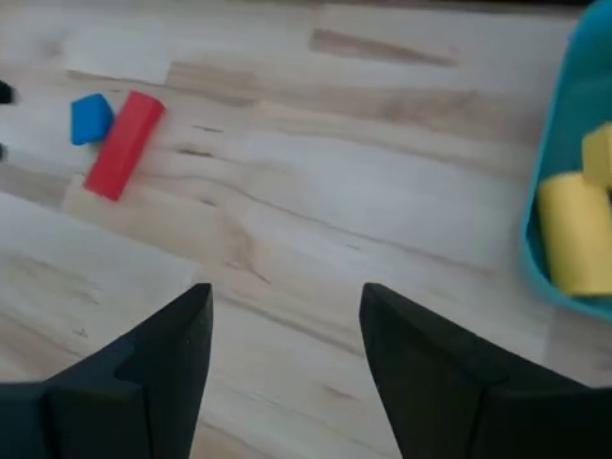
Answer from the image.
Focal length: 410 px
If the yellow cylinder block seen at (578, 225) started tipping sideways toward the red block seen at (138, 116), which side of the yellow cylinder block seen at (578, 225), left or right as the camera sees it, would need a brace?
left

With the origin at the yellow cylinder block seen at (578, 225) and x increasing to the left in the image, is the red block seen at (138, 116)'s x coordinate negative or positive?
positive

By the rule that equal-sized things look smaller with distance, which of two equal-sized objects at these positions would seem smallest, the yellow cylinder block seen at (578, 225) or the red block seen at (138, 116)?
the red block

